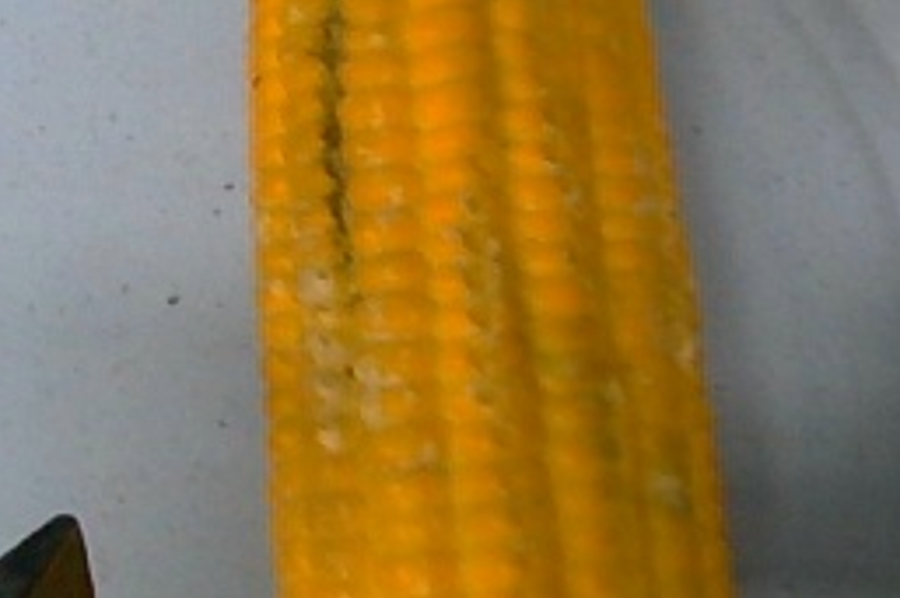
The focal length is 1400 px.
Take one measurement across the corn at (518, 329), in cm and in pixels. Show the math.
Actual size ≈ 4.5 cm
Edges: (264, 350), (694, 315)
Size in pixels = √((694 - 264)² + (350 - 315)²) = 431 px
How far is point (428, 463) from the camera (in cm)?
13.3
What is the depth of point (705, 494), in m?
0.14
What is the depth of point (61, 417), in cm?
18.2
